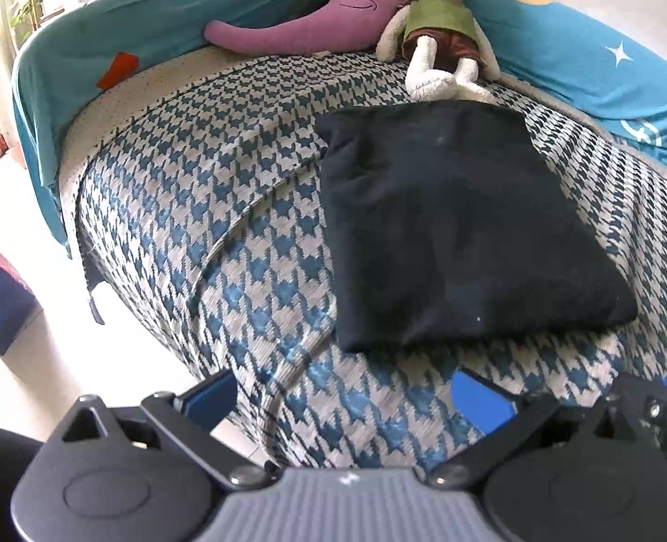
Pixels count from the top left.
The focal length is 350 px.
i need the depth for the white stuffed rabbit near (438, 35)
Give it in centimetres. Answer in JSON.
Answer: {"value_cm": 35.7}
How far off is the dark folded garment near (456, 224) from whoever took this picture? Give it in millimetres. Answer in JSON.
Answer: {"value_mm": 191}
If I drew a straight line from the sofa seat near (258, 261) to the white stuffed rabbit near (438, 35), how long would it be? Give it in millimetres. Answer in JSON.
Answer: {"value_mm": 384}
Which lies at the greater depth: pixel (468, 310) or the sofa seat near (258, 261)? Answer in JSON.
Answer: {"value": "sofa seat near (258, 261)"}
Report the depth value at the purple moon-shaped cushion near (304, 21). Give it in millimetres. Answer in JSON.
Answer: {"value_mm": 396}
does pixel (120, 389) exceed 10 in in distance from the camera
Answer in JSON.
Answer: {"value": true}
